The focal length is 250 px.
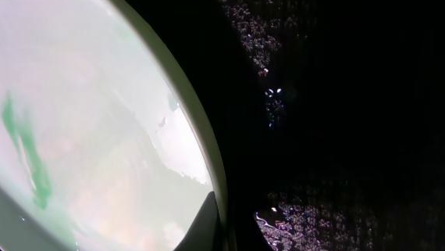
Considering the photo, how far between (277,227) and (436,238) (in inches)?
2.10

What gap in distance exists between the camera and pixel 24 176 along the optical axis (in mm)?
147

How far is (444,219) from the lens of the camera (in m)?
0.081

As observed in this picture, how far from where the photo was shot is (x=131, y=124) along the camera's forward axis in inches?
3.94

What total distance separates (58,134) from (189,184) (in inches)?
2.83

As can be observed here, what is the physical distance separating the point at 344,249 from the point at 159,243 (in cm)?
8.4

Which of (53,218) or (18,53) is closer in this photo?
(18,53)

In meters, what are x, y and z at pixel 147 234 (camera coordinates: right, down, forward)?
(-0.037, 0.053, 0.125)

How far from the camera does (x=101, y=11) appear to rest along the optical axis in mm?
85

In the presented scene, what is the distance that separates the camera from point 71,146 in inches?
4.78

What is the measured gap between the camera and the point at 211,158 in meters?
0.084

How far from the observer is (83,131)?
0.370ft

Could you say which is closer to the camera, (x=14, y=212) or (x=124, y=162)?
(x=124, y=162)

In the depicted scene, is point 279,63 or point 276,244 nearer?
point 279,63

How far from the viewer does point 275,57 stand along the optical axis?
0.077 metres

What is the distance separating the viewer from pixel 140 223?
0.125m

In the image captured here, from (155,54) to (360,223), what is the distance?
0.310 ft

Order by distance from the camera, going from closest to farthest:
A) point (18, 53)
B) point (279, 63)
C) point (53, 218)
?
point (279, 63), point (18, 53), point (53, 218)

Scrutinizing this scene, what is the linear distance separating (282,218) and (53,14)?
0.119 m

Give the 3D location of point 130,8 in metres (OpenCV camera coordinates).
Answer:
(-0.031, -0.039, 0.084)

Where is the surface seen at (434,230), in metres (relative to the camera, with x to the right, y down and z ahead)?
(0.070, 0.035, 0.083)

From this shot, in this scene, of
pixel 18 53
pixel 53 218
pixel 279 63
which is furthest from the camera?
pixel 53 218
